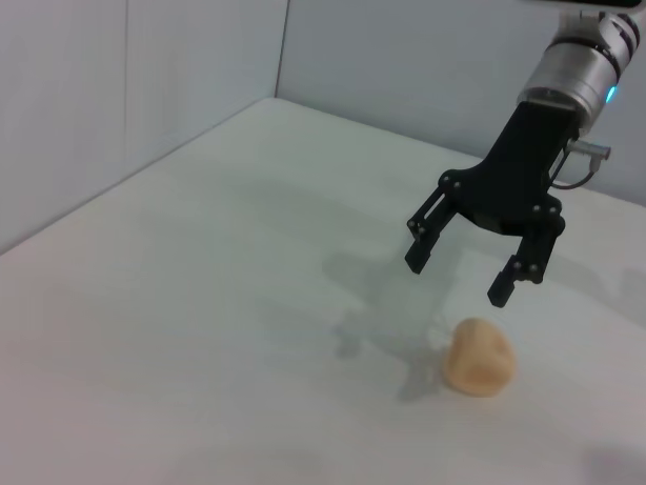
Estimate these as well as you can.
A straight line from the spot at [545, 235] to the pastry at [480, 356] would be 4.4 inches long.
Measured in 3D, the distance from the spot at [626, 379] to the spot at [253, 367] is 12.9 inches.
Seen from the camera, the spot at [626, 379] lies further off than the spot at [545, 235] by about 4.9 inches.
